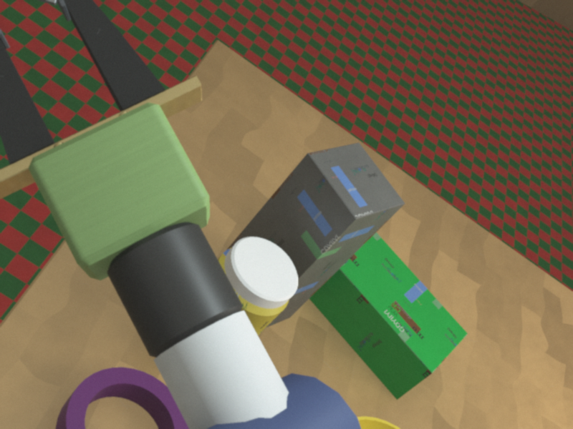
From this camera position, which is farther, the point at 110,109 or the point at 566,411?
the point at 110,109

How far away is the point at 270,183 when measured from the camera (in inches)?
38.64

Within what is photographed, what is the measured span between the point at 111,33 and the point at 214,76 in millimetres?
637

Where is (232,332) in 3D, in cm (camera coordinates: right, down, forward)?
(-2.5, 5.5, 38.5)

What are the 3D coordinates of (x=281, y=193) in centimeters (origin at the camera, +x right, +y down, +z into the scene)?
(-0.4, -1.9, 73.6)

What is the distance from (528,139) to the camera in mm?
3023

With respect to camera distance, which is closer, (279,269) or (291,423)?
(291,423)

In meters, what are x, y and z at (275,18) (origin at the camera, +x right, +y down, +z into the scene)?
(-0.034, -0.604, 2.578)

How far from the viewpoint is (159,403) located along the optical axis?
2.267ft

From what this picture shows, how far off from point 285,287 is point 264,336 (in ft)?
0.52

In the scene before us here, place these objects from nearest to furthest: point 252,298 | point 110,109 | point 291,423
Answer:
point 291,423, point 252,298, point 110,109

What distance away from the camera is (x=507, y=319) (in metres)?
1.07

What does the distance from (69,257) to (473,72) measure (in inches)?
102.09

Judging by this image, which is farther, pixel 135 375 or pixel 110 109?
pixel 110 109

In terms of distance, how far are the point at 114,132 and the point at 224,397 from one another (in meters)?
0.13

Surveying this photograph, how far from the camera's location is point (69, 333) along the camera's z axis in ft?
2.33

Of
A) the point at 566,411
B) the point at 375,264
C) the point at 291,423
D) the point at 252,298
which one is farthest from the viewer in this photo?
the point at 566,411

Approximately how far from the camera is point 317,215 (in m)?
0.71

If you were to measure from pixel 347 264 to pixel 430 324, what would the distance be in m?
0.11

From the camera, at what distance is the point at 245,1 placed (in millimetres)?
2547

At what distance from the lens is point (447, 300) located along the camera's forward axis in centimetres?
102.6

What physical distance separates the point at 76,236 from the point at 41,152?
0.168ft

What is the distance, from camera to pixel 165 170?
1.293ft
